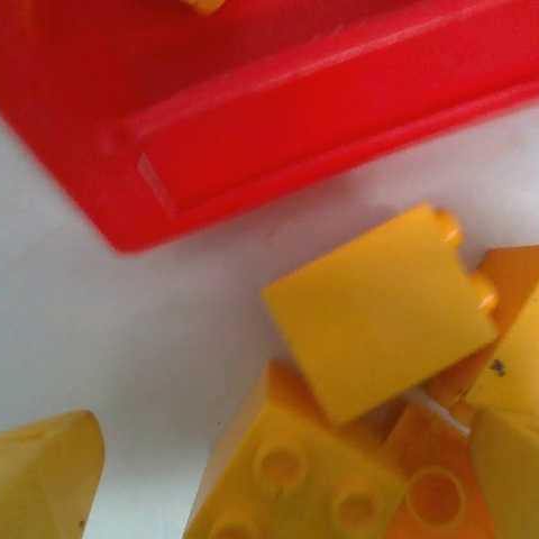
To centre the red tray located at (174, 118) in the photo, should the camera be panned right or left? -> left
Would cropping away the left half of this picture keep the part of the red tray located at (174, 118) in view? -> no
To slide the yellow-orange lego located at (284, 476) toward the yellow lego located at (384, 311), which way should I push it, right or left, from the camera's view? -> right
